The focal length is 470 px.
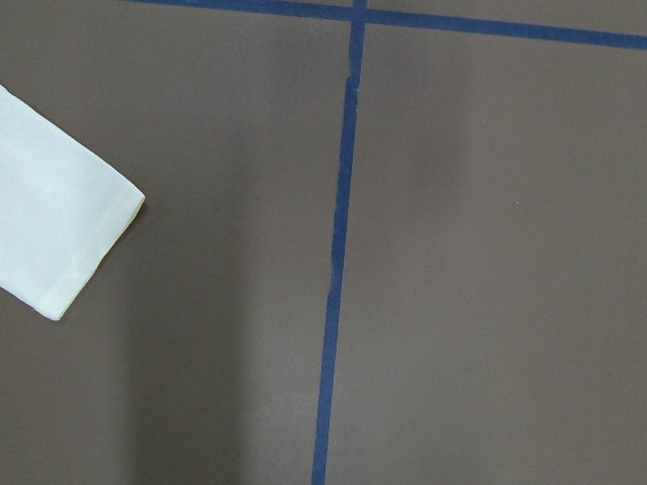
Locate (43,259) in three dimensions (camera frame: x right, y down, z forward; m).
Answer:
(-0.206, 0.013, 0.343)

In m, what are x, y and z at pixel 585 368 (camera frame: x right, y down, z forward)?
(0.201, 0.098, 0.359)

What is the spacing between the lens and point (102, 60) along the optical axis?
33.6 centimetres

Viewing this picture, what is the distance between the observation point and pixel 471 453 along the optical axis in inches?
14.20

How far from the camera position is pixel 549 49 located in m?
0.34

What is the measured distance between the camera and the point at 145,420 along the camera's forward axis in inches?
13.87

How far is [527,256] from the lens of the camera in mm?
352

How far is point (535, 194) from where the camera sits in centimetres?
35.0

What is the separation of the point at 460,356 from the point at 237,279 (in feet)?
0.59

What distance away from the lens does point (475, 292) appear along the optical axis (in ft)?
1.16

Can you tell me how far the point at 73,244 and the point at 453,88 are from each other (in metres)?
0.30

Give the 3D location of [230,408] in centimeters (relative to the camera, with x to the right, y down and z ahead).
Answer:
(-7.1, 12.7, 35.3)

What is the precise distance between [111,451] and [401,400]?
223 mm

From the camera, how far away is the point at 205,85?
339 mm

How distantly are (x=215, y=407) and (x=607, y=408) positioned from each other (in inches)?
11.88

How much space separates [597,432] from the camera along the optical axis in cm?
36.3

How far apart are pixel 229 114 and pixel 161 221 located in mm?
93

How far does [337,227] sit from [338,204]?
17 millimetres
